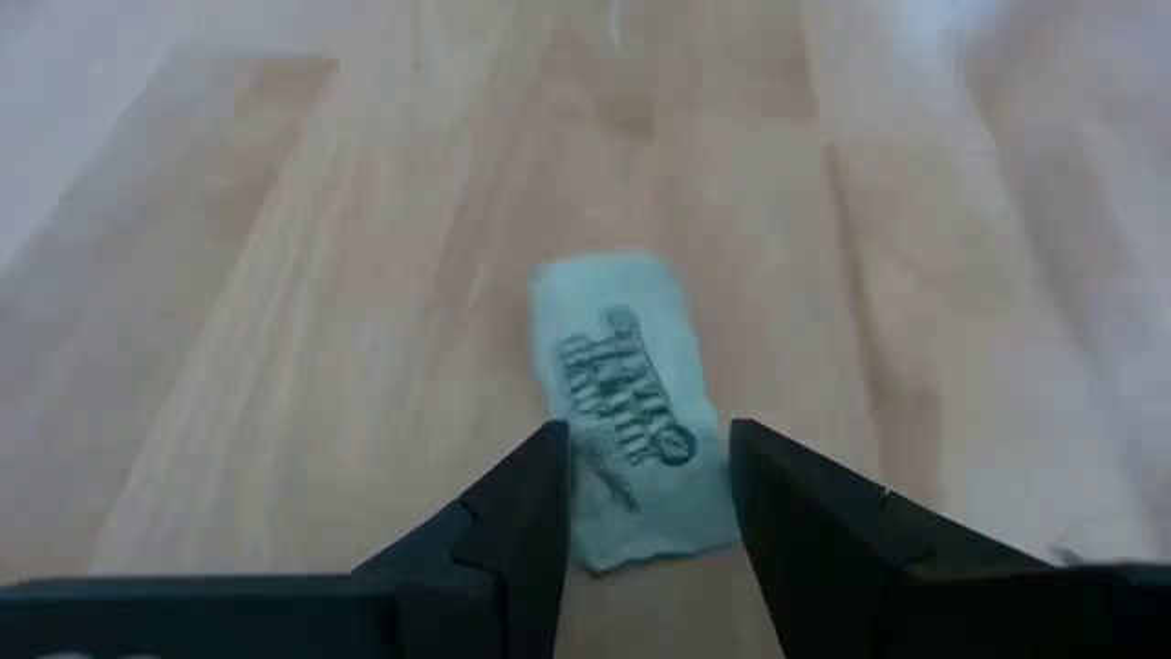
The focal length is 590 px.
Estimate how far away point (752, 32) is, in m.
0.200
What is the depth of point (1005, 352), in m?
0.134
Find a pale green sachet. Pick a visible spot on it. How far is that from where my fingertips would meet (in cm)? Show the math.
Where the fingertips would meet: at (645, 439), depth ≈ 11.0 cm
Pale green sachet: at (623, 385), depth ≈ 11.7 cm
Forward = object depth - fingertip depth = 11.7 - 11.0 = 0.7 cm
Right of the fingertips ≈ -0.4 cm
Down from the fingertips ≈ -0.9 cm
Distance = √(forward² + right² + down²) = √(0.7² + (-0.4)² + (-0.9)²) = 1.2 cm
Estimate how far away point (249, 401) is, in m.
0.120
